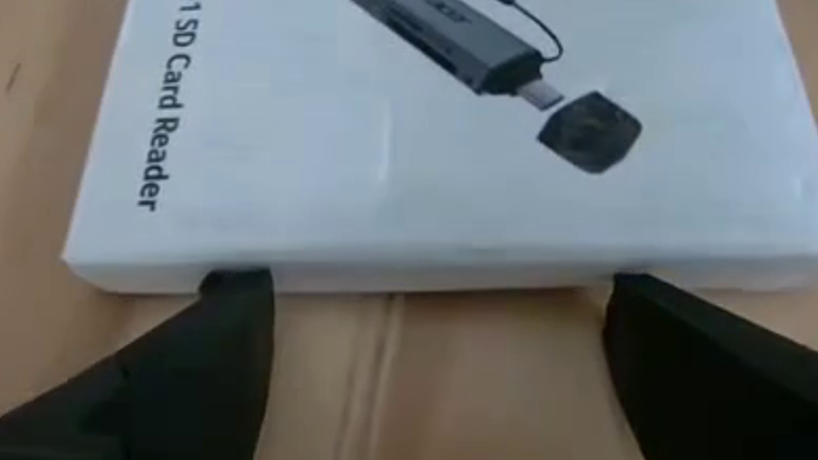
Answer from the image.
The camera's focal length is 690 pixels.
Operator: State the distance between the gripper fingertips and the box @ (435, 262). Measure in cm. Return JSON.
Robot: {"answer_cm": 1.1}
